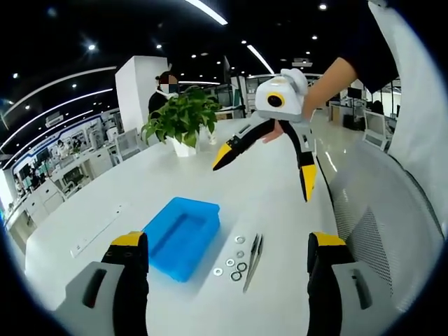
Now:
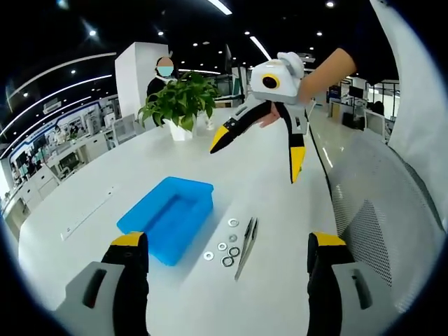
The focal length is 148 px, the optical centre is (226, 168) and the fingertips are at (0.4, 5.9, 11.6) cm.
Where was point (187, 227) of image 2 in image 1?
[196, 247]
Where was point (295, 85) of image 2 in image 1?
[299, 103]
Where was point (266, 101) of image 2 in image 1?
[270, 119]
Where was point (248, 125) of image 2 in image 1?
[252, 143]
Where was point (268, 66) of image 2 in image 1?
[273, 85]
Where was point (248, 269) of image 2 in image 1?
[255, 283]
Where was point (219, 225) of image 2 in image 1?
[226, 243]
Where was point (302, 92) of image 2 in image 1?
[306, 108]
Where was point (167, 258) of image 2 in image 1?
[179, 275]
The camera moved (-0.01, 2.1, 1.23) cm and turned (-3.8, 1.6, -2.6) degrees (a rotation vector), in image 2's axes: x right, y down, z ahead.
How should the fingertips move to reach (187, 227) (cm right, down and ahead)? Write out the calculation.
In image 1: (196, 247)
Lens distortion: too large to triangulate
Depth by eye ≈ 21.1 cm
Right of the camera ≈ -6.2 cm
Down from the camera ≈ 9.2 cm
From the fingertips = (right, down, depth) - fingertips = (-6.2, 9.2, 21.1) - (0.4, 5.9, 11.6) = (-6.6, 3.3, 9.5) cm
Between the fingers? no
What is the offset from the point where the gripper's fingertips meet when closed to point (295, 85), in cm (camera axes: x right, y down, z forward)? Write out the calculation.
In image 1: (299, 103)
Lens distortion: too large to triangulate
Depth by eye ≈ 17.6 cm
Right of the camera ≈ 10.0 cm
Down from the camera ≈ -12.2 cm
From the fingertips = (right, down, depth) - fingertips = (10.0, -12.2, 17.6) - (0.4, 5.9, 11.6) = (9.6, -18.1, 6.0) cm
Between the fingers? no
